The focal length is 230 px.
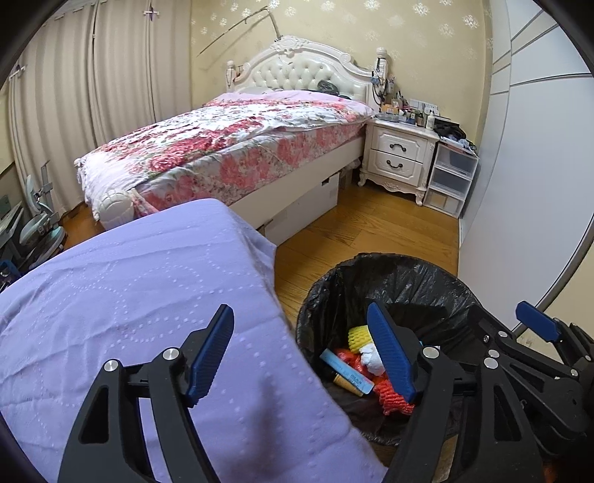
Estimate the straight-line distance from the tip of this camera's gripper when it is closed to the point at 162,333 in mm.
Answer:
120

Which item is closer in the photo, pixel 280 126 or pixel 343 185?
pixel 280 126

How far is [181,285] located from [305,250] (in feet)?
3.312

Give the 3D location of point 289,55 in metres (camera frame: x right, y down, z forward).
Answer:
(-0.112, -1.946, 1.665)

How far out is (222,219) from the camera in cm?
27.6

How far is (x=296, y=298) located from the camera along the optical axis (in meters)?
0.963

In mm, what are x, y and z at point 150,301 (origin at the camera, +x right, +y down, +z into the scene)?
(-139, 48, 176)

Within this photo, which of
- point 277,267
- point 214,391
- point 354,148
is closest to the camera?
point 214,391

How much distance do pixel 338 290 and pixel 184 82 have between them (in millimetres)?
3317

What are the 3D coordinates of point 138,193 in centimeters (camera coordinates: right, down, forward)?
(-39.5, -13.8, 44.0)

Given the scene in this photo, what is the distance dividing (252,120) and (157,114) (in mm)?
2345

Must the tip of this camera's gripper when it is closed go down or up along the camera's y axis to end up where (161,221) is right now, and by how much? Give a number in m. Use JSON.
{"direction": "up", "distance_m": 0.075}

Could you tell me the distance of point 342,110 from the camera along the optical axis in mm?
1201

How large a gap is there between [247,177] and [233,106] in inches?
52.73

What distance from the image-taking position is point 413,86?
1.372 meters

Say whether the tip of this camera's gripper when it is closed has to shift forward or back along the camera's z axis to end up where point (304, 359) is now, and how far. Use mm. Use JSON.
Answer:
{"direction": "forward", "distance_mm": 19}

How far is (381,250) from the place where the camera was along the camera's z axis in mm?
1190

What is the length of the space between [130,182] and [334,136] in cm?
104.2

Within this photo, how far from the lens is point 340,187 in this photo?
1.630 metres

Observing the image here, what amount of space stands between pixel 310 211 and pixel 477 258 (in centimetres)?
92.4

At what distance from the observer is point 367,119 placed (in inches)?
52.94

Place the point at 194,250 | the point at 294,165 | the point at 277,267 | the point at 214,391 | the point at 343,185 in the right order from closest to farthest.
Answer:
the point at 214,391 → the point at 194,250 → the point at 294,165 → the point at 277,267 → the point at 343,185

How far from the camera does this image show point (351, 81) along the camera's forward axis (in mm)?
1567

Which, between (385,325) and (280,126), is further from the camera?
(280,126)

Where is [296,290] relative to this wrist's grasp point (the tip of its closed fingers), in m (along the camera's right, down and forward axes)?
(-0.016, 0.146, 0.866)

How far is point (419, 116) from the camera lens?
1.395 metres

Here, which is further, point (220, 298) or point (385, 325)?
point (220, 298)
